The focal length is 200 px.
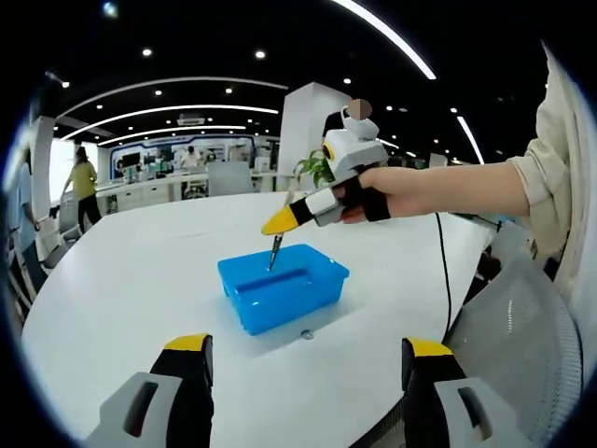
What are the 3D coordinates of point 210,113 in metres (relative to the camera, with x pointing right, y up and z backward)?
(-2.501, 3.269, -3.711)

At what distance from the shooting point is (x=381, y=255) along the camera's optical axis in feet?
1.575

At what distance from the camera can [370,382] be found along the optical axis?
16.7 centimetres

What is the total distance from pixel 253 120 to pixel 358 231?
16.625 feet

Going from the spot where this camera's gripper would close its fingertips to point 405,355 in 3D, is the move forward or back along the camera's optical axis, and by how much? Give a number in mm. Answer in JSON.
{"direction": "back", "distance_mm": 29}

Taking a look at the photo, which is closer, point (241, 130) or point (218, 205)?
point (218, 205)

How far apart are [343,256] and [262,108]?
15.450 feet

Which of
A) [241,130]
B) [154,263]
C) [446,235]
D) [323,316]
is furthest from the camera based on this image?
[241,130]

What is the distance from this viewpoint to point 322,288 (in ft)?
0.857

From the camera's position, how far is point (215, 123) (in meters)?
3.951

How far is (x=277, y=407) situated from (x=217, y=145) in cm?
531.0

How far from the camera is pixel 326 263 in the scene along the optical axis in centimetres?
32.2

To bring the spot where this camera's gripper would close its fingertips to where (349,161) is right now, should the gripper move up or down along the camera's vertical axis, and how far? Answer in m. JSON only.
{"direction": "up", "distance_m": 0.152}

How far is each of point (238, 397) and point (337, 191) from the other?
0.243 m

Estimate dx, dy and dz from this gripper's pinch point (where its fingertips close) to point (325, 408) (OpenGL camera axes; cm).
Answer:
(1.1, -9.9, -2.3)

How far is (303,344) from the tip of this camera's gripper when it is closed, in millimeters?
120

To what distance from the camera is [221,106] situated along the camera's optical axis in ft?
11.064

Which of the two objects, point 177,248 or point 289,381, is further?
point 177,248

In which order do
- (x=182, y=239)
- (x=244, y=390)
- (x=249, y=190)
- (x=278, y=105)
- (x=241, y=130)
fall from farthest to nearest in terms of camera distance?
(x=241, y=130), (x=278, y=105), (x=249, y=190), (x=182, y=239), (x=244, y=390)

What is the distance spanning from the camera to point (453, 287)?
352 mm

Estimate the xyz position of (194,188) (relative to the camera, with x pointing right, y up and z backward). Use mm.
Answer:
(-2525, 1205, -3679)

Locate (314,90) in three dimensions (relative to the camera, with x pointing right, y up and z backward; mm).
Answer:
(83, 2379, -2390)

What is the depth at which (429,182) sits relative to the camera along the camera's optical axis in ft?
0.605

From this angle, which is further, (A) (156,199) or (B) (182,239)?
(A) (156,199)

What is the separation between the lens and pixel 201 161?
13.275ft

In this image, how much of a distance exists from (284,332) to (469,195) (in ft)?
0.918

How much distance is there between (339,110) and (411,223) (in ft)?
9.210
